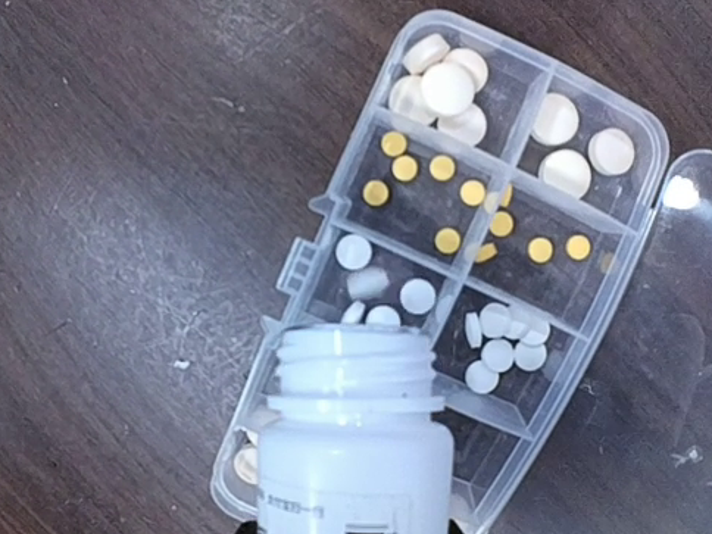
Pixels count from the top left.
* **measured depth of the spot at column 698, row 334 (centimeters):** 11
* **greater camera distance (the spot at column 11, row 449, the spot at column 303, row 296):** spot at column 11, row 449
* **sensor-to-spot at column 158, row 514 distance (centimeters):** 13
